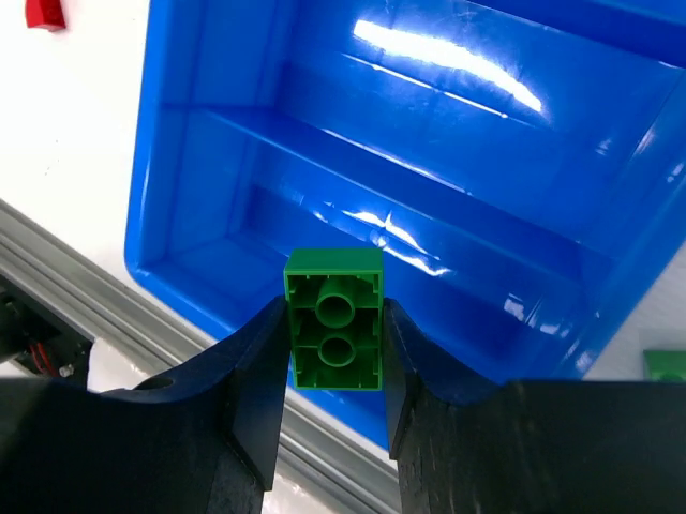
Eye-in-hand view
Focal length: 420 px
Operator: Suppose the blue tray @ 494,147 gets flicked horizontally so it leaves the picture as soon as possible. Does it go right or left?
a) right b) left
Robot: a)
Operator: Should the operator aim the camera further right or left to frame the small green brick @ 666,364 in the middle?
a) left b) right
Robot: b)
